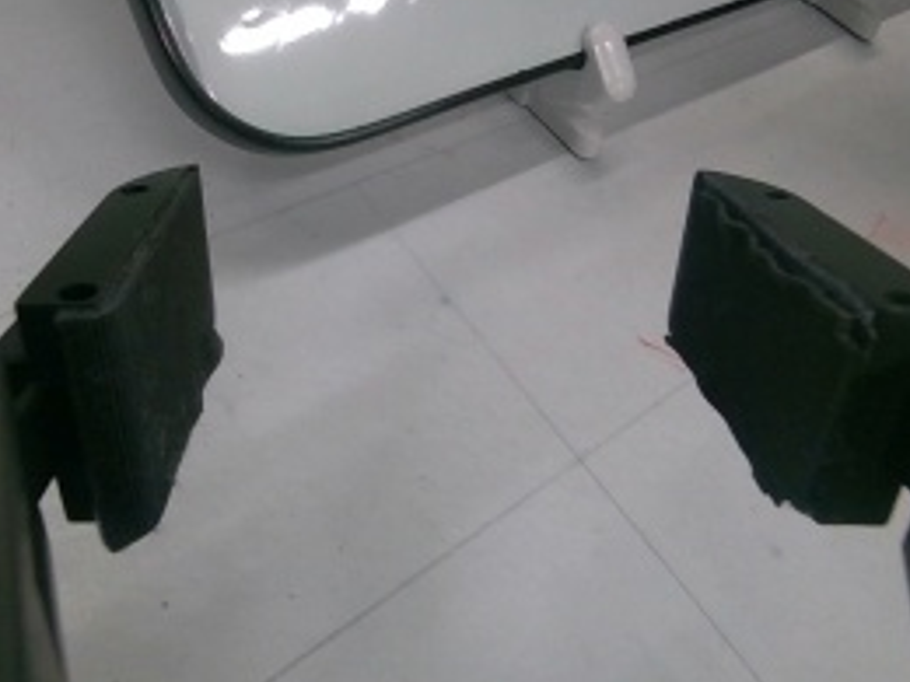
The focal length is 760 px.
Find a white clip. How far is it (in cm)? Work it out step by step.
Location: (572, 99)
Opposite edges: (549, 131), (626, 49)
Span in pixels = √((626 - 549)² + (131 - 49)²) = 112 px
Actual span ≈ 3.3 cm
Depth = focal length × actual span / span in pixels = 760 × 3.3 / 112 = 22.4 cm
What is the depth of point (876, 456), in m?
0.08
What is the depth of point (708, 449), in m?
0.18
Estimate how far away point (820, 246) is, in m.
0.09
